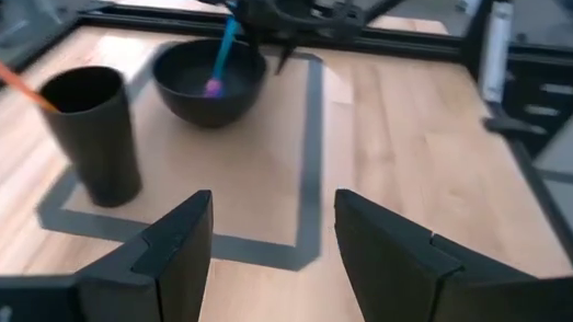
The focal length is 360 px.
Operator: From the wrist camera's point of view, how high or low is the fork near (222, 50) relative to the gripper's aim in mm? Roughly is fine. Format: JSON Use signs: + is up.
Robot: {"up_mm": 13}
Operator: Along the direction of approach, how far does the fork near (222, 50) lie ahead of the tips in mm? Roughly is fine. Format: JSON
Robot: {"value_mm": 425}
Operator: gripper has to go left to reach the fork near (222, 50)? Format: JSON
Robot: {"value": true}
